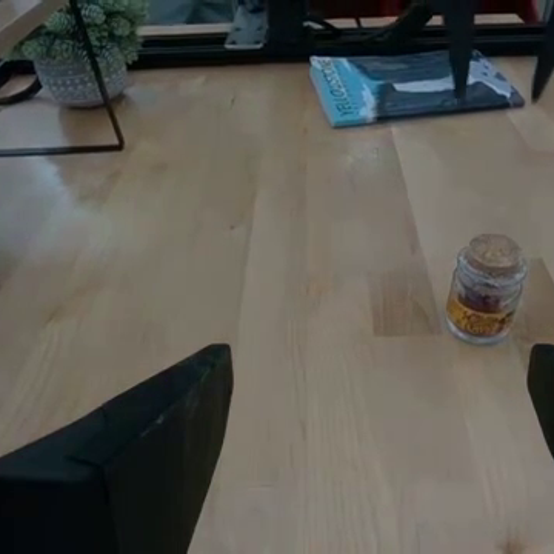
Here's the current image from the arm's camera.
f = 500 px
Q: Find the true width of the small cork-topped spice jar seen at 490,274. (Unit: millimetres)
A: I'd say 38 millimetres.
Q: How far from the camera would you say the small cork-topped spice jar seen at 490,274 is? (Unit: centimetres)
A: The small cork-topped spice jar seen at 490,274 sits about 27.2 centimetres away.
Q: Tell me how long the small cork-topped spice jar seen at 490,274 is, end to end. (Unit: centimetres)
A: Approximately 6.5 centimetres.
